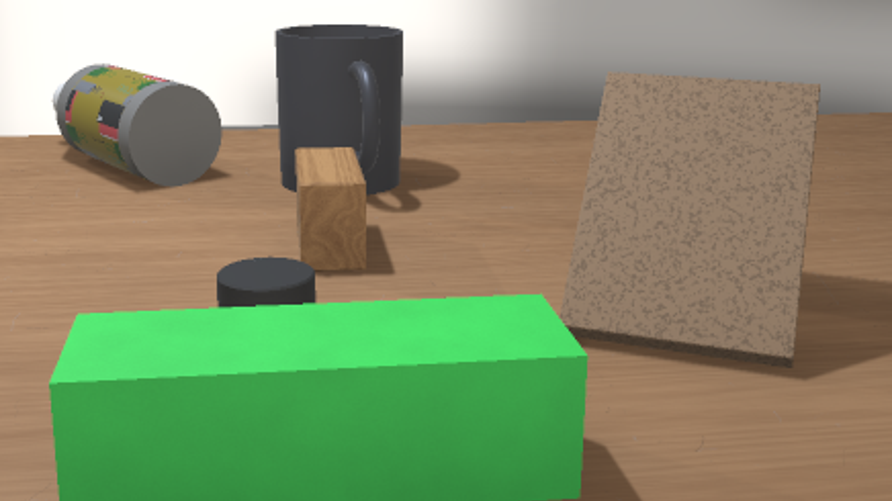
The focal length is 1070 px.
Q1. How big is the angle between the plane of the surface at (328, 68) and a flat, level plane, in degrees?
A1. about 89°

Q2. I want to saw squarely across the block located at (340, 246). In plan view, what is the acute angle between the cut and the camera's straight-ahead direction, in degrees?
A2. about 81°

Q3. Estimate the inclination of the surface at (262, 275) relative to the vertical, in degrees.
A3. about 90°

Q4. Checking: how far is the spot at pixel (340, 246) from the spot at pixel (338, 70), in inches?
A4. about 5.9 inches

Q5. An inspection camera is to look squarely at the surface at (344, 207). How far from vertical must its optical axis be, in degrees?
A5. about 90°

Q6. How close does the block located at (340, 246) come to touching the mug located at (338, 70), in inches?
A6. about 1.0 inches

